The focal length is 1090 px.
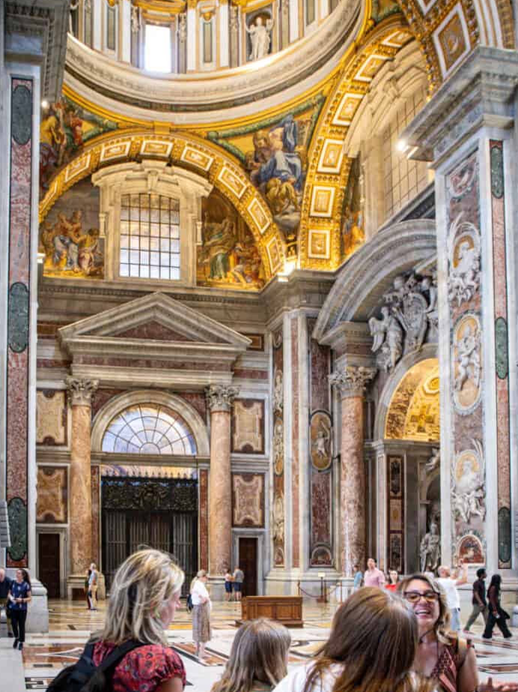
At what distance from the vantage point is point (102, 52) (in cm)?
2566

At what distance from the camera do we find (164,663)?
2.86 m

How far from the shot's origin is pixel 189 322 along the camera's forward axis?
27.0m

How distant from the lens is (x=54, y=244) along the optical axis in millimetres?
27153

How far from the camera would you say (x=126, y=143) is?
26.7 m

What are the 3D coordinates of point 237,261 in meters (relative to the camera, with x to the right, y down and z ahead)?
(-0.55, -2.19, 28.20)

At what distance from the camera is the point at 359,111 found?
2507 centimetres

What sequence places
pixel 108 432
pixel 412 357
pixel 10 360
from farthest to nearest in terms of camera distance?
1. pixel 108 432
2. pixel 412 357
3. pixel 10 360

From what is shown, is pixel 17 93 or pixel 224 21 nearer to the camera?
pixel 17 93

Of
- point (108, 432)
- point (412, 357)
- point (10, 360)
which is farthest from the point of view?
point (108, 432)

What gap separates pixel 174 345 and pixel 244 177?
14.8ft

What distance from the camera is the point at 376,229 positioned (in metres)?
24.9

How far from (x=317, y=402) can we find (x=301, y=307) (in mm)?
2271

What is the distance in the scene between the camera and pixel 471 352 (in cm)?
1678

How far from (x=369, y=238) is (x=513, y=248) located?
27.1ft

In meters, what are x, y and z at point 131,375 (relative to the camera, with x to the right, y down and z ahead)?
(-3.11, 0.71, 26.53)

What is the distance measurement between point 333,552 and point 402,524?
2.25m

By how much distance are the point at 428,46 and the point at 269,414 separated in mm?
11524

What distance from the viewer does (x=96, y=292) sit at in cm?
2695

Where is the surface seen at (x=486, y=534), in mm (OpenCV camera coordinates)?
(3331, 2755, 15883)

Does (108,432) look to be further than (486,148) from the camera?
Yes

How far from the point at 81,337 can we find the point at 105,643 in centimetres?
2350

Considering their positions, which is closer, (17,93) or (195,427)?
(17,93)
